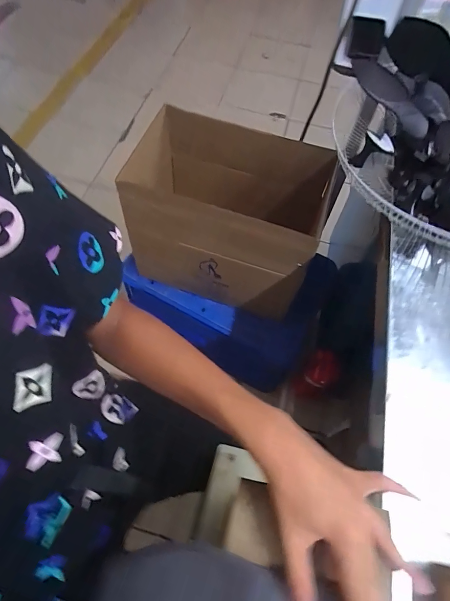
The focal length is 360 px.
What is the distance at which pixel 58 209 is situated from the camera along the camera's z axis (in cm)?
30.2

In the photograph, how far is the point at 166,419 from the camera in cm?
52.6

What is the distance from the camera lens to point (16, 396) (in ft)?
0.850

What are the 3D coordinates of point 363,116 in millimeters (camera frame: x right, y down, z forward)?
(258, -341, 661)

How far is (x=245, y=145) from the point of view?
91.4 centimetres

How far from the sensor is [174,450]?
52.5cm

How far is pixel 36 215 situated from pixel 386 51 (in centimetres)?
69.6

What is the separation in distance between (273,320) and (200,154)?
1.697ft

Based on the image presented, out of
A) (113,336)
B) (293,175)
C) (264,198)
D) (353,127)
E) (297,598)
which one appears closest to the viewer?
(297,598)

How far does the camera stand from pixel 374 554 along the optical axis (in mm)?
301

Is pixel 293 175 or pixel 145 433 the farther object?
pixel 293 175

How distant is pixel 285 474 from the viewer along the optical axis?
0.308 m

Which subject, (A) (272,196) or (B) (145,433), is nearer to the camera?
(B) (145,433)

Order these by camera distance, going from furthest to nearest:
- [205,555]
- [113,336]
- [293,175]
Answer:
[293,175]
[113,336]
[205,555]

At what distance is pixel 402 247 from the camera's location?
0.550 meters

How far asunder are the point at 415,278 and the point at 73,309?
1.481ft

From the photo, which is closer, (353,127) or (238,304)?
(353,127)

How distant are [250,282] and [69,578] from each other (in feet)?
2.179

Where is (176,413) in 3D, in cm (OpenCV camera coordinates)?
(-7.3, 17.0, 53.3)

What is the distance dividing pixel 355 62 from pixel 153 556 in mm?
842

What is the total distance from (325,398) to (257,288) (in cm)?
38.1

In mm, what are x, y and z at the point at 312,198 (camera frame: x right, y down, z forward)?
(238, -279, 971)

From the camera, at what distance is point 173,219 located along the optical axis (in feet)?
2.600
